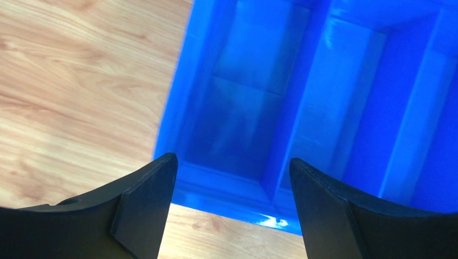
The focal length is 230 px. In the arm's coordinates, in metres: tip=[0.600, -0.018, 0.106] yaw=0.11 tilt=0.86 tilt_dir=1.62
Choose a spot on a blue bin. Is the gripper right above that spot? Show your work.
Blue bin: pixel (315, 80)
Spot straight below the gripper: (226, 149)
Offset right in the picture ≈ 0.088 m
Offset up in the picture ≈ 0.070 m
Picture right, in the arm's axes = (cos(yaw), sin(yaw)) = (cos(0.11), sin(0.11)) = (0.994, 0.110)
Picture up, in the arm's axes = (-sin(yaw), cos(yaw)) = (-0.110, 0.994)
Move = offset right × picture right + offset up × picture up = 0.088 × (0.994, 0.110) + 0.070 × (-0.110, 0.994) = (0.080, 0.079) m
Goal = tip + move = (0.600, -0.018) + (0.080, 0.079) = (0.680, 0.061) m
Distance to move = √(0.080² + 0.079²) = 0.112 m
Lined up (within 0.02 m)? 0.112 ≥ 0.02, so no
